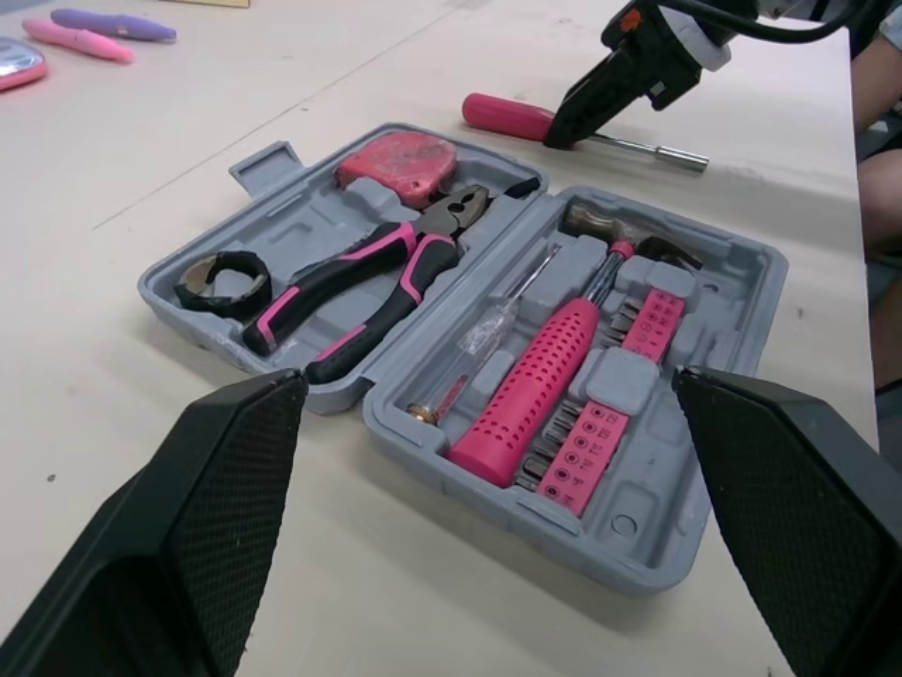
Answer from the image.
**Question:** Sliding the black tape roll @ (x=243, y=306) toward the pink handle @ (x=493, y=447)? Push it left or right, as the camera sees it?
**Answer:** Right.

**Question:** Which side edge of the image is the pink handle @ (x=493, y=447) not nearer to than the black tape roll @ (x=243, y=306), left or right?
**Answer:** Left.

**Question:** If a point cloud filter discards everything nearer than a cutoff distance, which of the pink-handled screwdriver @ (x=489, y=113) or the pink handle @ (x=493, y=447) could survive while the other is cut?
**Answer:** The pink-handled screwdriver.

